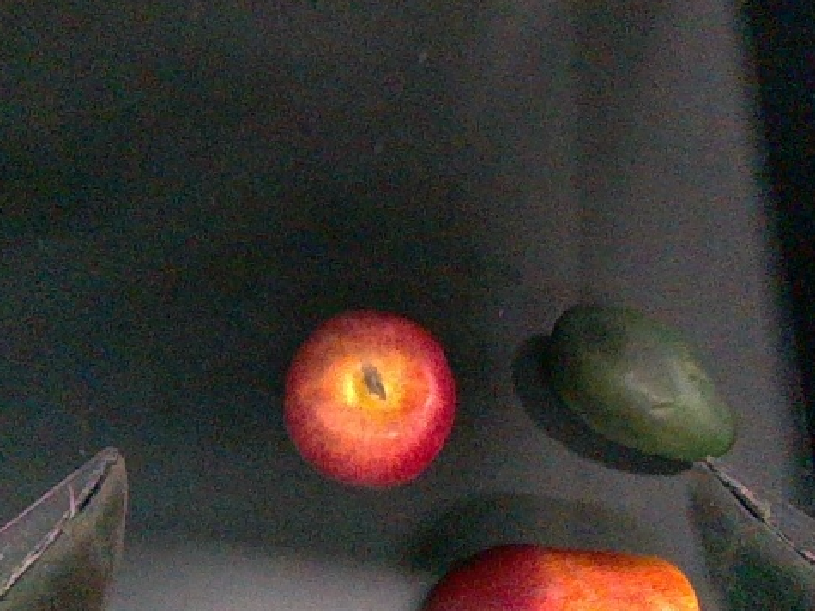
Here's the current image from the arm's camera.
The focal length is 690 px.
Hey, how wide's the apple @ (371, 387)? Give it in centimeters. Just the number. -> 6.7
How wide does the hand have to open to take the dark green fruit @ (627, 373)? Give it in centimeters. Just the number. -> 5.6
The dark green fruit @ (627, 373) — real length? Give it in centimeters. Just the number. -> 8.3
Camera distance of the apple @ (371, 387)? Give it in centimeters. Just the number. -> 25.7
